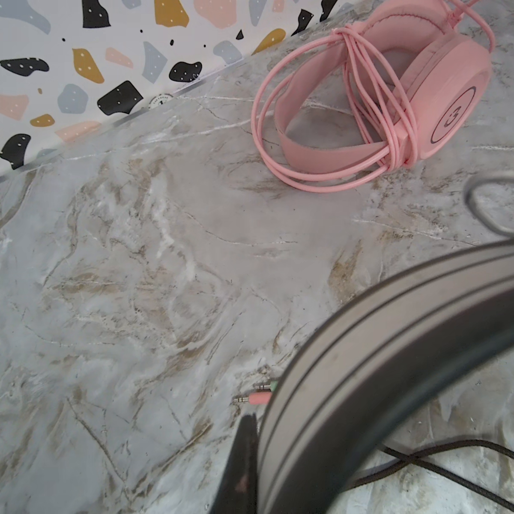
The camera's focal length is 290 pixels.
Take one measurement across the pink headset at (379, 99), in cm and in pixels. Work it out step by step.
Real size ≈ 15.4 cm
Endpoints: (342, 27), (413, 164)
Apparent size = √((413 − 342)² + (164 − 27)²) = 154 px
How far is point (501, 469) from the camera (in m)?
0.22
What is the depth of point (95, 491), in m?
0.24
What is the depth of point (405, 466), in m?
0.22
